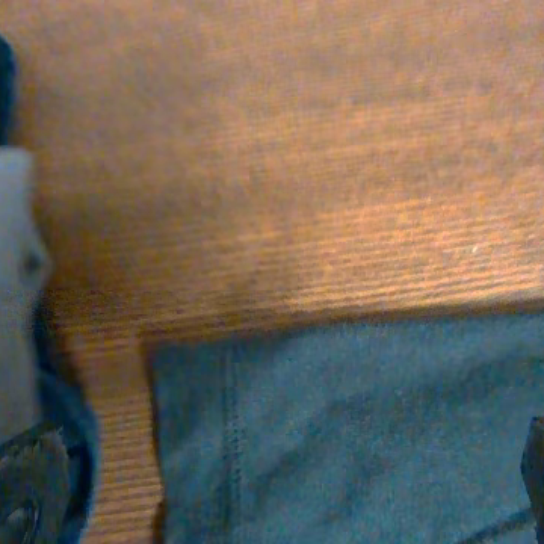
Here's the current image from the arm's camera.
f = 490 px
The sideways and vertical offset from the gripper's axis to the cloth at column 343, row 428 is 0.015 m right and 0.038 m down.
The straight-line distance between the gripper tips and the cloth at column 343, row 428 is 0.060 m.
